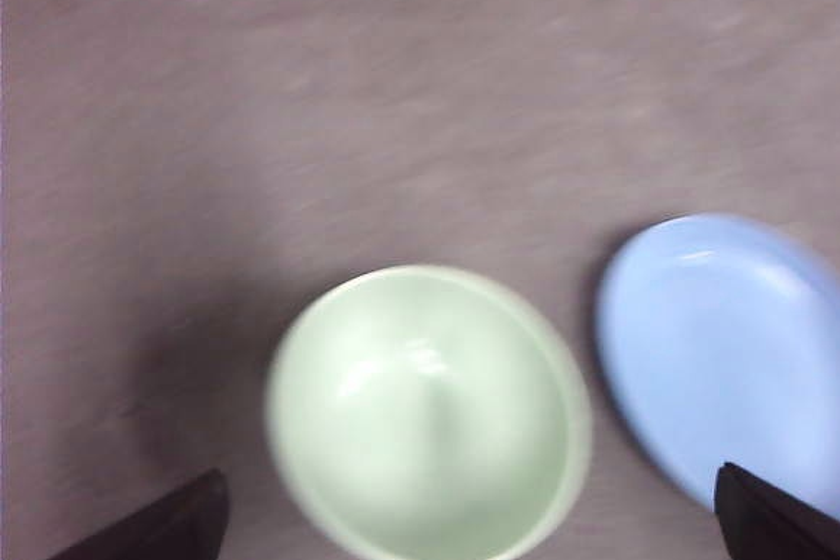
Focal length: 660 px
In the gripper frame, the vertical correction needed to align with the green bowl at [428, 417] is 9.1 cm down.
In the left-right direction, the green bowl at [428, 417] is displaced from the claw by 2.5 cm to the left.
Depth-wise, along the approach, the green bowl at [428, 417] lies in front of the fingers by 19.6 cm.
